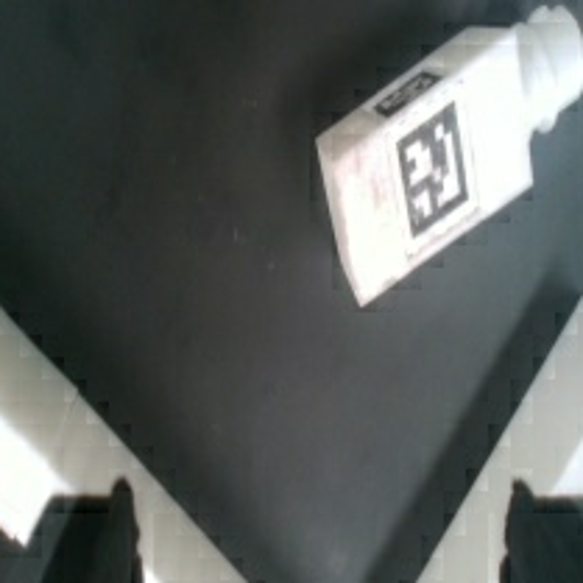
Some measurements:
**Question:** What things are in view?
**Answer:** A white bottle-like container, a dark surface, gripper fingers

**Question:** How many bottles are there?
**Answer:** One

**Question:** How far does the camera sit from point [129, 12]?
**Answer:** 149 mm

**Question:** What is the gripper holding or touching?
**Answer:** The gripper doesn't appear to be holding or touching anything.

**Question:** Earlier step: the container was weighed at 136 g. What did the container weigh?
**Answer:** 136 g

